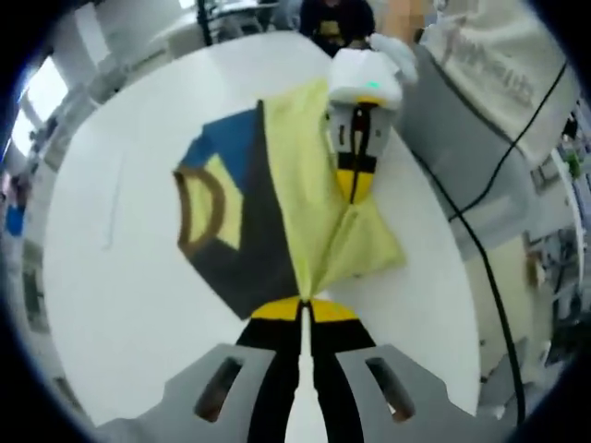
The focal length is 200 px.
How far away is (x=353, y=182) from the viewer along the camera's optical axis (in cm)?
23.6

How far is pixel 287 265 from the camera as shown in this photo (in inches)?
8.72

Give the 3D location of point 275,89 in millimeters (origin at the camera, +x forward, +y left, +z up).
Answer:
(351, 58, 270)

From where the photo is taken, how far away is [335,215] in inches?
9.10

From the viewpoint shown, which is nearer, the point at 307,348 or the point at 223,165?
the point at 307,348

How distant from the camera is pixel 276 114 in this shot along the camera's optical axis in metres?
0.30

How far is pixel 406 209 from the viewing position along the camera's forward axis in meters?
0.26

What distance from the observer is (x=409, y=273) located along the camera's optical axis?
227mm

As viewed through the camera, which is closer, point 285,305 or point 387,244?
point 285,305

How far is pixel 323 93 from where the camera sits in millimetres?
319

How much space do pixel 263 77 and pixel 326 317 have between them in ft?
1.57

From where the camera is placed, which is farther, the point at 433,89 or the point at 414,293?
the point at 433,89

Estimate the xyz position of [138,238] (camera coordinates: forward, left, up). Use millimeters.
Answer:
(231, 262, -36)

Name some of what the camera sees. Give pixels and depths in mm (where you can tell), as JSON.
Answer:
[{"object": "black cable", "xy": [492, 282]}, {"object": "garment", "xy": [241, 221], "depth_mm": 243}, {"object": "white round table", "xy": [120, 305]}]

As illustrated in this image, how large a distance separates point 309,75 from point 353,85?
32.3 centimetres

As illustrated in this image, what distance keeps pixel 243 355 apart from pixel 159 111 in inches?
21.35

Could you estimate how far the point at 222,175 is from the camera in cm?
26.6

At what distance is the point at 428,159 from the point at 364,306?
28.4 centimetres
